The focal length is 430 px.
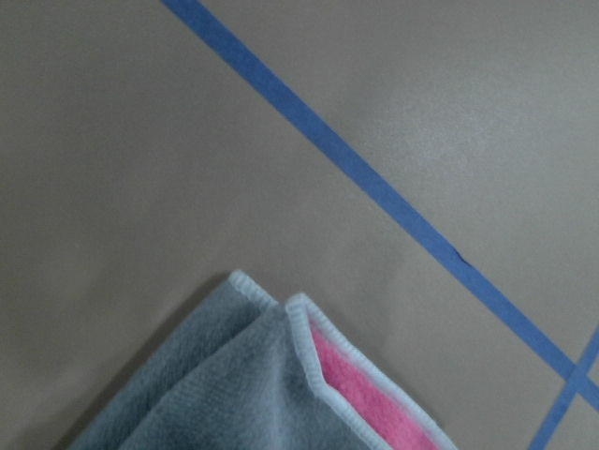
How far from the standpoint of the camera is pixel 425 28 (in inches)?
7.60

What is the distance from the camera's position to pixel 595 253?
22.8 centimetres

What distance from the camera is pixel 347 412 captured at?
0.579 feet

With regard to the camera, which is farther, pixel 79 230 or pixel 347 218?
pixel 347 218

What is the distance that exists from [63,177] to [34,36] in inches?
1.93

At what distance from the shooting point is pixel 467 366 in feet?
0.673

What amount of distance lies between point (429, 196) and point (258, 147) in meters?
0.080

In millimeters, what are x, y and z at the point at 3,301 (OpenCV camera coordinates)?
(-101, 25, 148)

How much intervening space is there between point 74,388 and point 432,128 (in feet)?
0.586

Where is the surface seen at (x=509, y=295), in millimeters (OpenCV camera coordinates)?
(102, 34, 212)

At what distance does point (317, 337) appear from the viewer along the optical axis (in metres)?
0.177

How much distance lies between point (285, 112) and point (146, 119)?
54mm

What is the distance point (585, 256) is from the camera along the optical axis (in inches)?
8.87

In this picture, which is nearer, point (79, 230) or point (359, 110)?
point (79, 230)

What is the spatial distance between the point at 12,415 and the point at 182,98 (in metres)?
0.127

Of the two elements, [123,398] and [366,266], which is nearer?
[123,398]

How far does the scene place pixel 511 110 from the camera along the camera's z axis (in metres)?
0.208

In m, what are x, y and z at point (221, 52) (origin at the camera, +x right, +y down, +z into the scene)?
(-0.030, -0.067, 0.167)

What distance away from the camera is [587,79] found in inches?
8.74

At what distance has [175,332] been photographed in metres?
0.162

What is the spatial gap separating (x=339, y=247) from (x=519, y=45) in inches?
5.26
